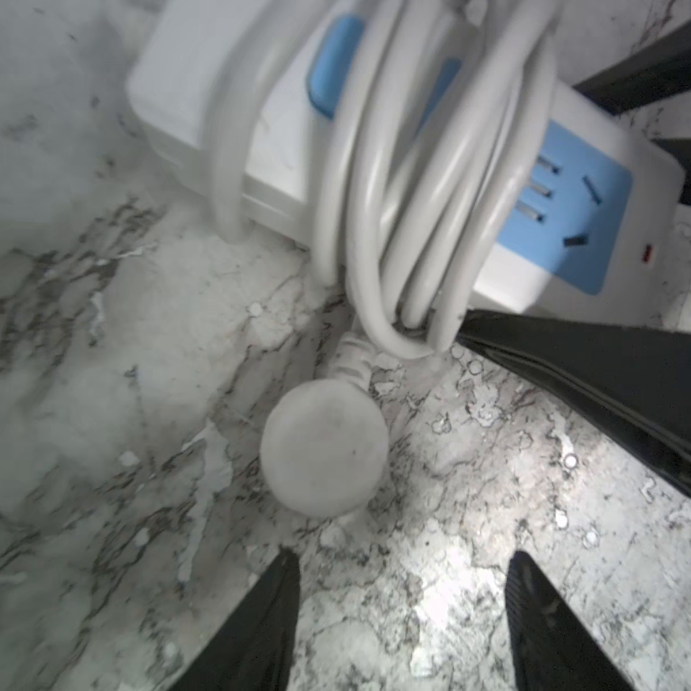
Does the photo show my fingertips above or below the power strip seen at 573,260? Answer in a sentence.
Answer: The fingertips appear below the power strip seen at 573,260 in the photo.
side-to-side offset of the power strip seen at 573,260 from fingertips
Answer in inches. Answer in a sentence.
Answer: Laterally, the power strip seen at 573,260 lies away from the gripper tips by 1.7 in to the right.
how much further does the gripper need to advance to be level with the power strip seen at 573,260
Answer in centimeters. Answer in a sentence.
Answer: Counting only the direction the gripper points, the power strip seen at 573,260 is ahead of the jaw tips by 3.2 cm.
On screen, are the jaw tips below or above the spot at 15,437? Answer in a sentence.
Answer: The jaw tips appear below the spot at 15,437 in the shot.
